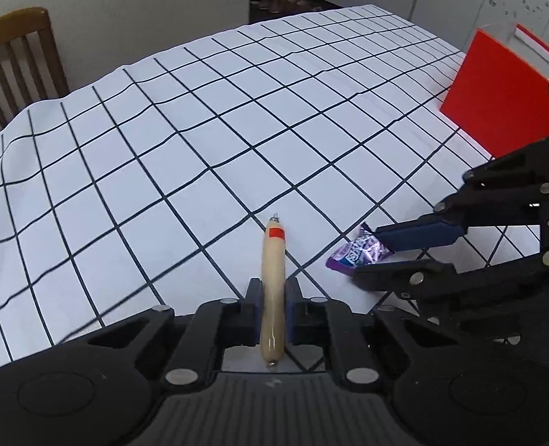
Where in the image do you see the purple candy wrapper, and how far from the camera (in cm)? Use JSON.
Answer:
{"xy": [358, 253], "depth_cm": 18.3}

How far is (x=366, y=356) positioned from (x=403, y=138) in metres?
0.239

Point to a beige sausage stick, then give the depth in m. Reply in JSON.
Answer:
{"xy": [273, 267], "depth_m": 0.160}

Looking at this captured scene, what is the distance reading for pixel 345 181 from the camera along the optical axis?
223 mm

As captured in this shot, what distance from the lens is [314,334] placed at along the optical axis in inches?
3.98

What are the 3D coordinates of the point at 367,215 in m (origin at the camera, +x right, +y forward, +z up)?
(0.066, 0.210, 0.005)

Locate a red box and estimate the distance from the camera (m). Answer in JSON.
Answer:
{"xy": [511, 103], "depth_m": 0.217}

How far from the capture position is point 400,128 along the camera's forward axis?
26.5 cm

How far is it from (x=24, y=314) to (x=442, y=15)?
222.5 centimetres

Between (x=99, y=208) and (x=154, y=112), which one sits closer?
(x=99, y=208)

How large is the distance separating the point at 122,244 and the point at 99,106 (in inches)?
6.24

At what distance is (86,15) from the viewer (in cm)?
62.8

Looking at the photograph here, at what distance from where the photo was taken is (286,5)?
2072 millimetres

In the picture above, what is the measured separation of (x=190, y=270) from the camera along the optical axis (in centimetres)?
17.8

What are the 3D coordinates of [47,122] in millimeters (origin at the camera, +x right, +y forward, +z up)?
(-222, 230, 96)

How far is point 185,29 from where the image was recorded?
0.935 metres

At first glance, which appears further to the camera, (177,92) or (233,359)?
(177,92)

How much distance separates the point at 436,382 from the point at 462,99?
31.1 centimetres

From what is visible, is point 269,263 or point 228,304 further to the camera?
point 269,263

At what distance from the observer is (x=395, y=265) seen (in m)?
0.149
